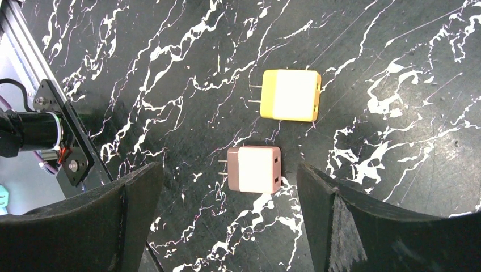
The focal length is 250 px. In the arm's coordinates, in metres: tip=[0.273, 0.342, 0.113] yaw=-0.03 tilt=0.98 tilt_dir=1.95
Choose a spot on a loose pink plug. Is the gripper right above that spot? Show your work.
Loose pink plug: at (253, 169)
Going straight down, the gripper lands at: (273, 158)
Offset right in the picture ≈ -0.018 m
Offset up in the picture ≈ -0.011 m
Picture right, in the arm's axes = (cos(yaw), sin(yaw)) = (cos(-0.03), sin(-0.03)) = (1.000, -0.030)
Picture up, in the arm's axes = (-sin(yaw), cos(yaw)) = (0.030, 1.000)
Move = offset right · picture right + offset up · picture up = -0.018 · (1.000, -0.030) + (-0.011) · (0.030, 1.000) = (-0.018, -0.010) m
New position = tip + move = (0.273, 0.342) + (-0.018, -0.010) = (0.255, 0.332) m
Length of the move = √((-0.018)² + (-0.010)²) = 0.021 m
Lined up (within 0.02 m)? 0.021 ≥ 0.02, so no
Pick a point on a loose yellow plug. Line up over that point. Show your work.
Loose yellow plug: at (290, 94)
Going straight down, the gripper lands at: (273, 158)
Offset right in the picture ≈ 0.017 m
Offset up in the picture ≈ 0.052 m
Picture right, in the arm's axes = (cos(yaw), sin(yaw)) = (cos(-0.03), sin(-0.03)) = (1.000, -0.030)
Picture up, in the arm's axes = (-sin(yaw), cos(yaw)) = (0.030, 1.000)
Move = offset right · picture right + offset up · picture up = 0.017 · (1.000, -0.030) + 0.052 · (0.030, 1.000) = (0.019, 0.051) m
New position = tip + move = (0.273, 0.342) + (0.019, 0.051) = (0.292, 0.393) m
Length of the move = √(0.019² + 0.051²) = 0.054 m
Lined up before the move (within 0.02 m)? 0.054 ≥ 0.02, so no
